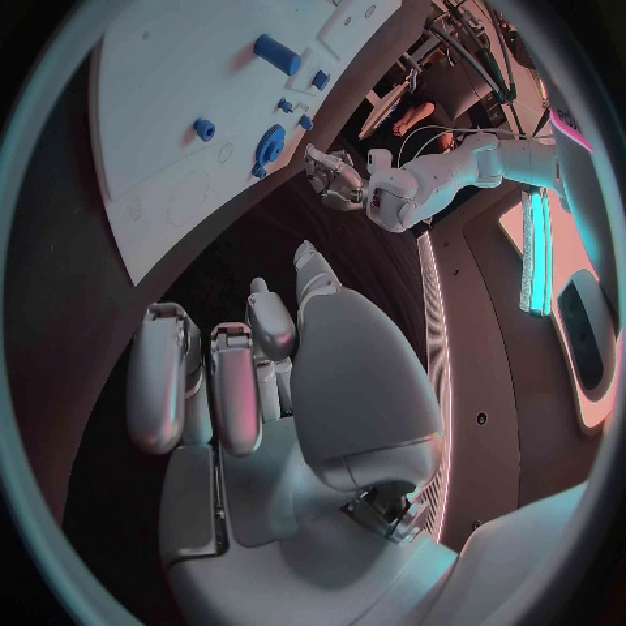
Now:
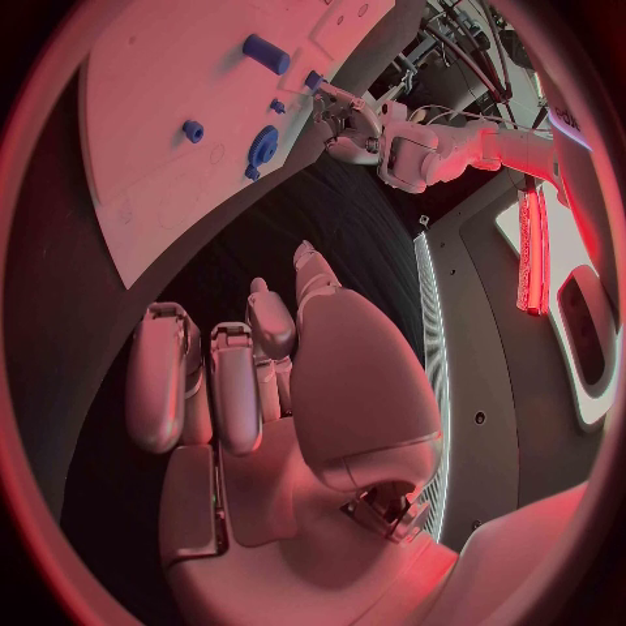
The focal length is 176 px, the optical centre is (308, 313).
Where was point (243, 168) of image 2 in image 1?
[250, 167]
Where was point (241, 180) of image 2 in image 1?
[248, 178]
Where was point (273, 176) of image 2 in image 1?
[278, 175]
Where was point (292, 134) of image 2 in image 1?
[298, 134]
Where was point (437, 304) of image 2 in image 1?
[440, 303]
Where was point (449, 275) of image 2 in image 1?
[452, 275]
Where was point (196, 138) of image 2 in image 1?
[207, 137]
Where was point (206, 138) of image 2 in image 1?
[216, 137]
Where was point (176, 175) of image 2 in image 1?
[186, 173]
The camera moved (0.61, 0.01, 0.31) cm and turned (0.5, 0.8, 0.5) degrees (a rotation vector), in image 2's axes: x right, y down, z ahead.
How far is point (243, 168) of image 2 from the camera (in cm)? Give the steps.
In image 1: (250, 167)
Lens distortion: too large to triangulate
Estimated depth ≈ 23.5 cm
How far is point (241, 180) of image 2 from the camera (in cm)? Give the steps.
In image 1: (248, 178)
Lens distortion: too large to triangulate
Estimated depth ≈ 25.7 cm
